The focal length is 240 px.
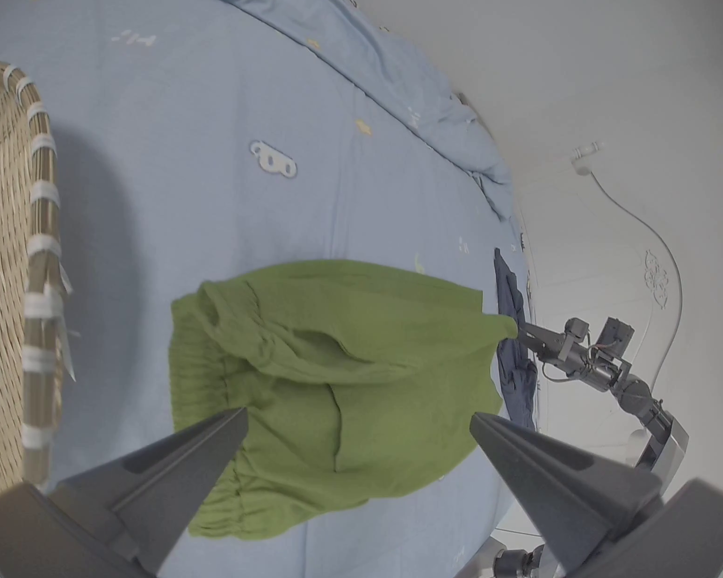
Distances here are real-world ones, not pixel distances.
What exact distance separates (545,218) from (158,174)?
1.335 meters

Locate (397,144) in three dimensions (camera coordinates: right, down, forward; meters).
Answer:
(0.065, -0.260, 0.393)

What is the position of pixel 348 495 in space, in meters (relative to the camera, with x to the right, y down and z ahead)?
(-0.009, 0.144, 0.135)

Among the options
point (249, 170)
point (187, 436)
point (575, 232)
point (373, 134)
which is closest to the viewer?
point (187, 436)

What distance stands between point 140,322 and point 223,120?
19.3 centimetres

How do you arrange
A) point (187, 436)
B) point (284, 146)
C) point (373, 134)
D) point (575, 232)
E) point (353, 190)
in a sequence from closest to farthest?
point (187, 436) → point (284, 146) → point (353, 190) → point (373, 134) → point (575, 232)

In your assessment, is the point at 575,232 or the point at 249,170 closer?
the point at 249,170

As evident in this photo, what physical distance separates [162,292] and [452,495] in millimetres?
474

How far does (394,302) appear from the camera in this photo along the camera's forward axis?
0.820 ft

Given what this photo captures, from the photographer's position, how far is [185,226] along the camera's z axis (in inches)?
5.93

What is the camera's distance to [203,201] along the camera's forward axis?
16.2 centimetres

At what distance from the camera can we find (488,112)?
4.155ft

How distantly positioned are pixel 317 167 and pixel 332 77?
0.702 ft

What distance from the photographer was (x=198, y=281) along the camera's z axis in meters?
0.151

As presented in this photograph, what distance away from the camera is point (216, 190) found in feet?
0.560

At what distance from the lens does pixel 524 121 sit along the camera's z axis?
1194mm

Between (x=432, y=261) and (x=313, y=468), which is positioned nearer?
(x=313, y=468)

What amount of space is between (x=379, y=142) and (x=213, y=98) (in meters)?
0.253

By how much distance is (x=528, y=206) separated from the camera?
3.394 feet

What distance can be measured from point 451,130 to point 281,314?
0.613 m

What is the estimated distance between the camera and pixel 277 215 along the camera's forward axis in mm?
206

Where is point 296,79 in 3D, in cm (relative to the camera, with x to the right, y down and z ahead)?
(-8.6, -28.2, 25.7)

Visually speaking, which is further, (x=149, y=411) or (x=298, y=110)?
(x=298, y=110)
